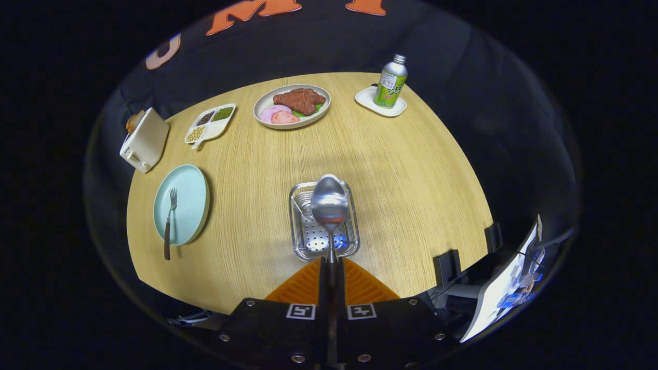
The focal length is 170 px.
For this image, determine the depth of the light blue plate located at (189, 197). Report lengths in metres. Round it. 0.29 meters
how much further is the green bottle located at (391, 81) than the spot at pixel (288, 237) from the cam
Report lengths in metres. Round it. 0.06 meters
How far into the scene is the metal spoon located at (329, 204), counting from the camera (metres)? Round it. 0.15 meters
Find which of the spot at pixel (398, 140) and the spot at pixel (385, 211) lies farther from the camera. The spot at pixel (398, 140)
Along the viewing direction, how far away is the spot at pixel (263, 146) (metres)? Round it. 0.35 meters
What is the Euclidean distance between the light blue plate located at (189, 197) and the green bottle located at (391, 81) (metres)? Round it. 0.57 meters
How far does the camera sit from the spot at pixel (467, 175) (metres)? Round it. 0.33 meters
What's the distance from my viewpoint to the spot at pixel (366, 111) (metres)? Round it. 0.41 meters
